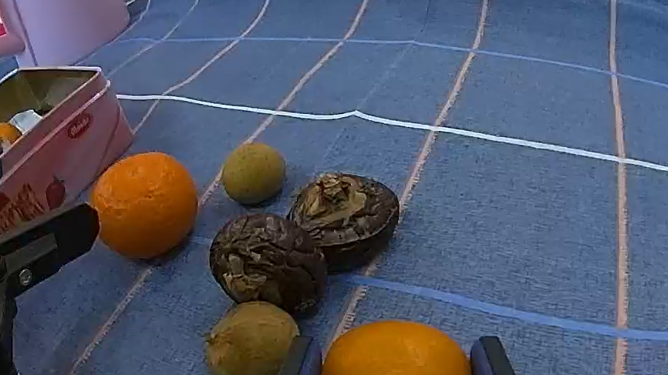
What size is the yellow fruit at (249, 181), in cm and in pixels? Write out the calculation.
True size ≈ 2.6 cm
Edge pixels: (239, 202), (267, 146)
Apparent size = √((267 - 239)² + (202 - 146)²) = 63 px
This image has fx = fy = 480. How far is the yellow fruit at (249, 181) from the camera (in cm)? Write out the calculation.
Depth = focal length · true size / apparent size = 480 · 2.6 / 63 = 19.8 cm
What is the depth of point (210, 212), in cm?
19.6
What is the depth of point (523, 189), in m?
0.191
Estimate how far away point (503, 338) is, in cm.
14.4
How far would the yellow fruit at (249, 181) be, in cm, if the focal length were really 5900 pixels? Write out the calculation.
Depth = focal length · true size / apparent size = 5900 · 2.6 / 63 = 243.5 cm
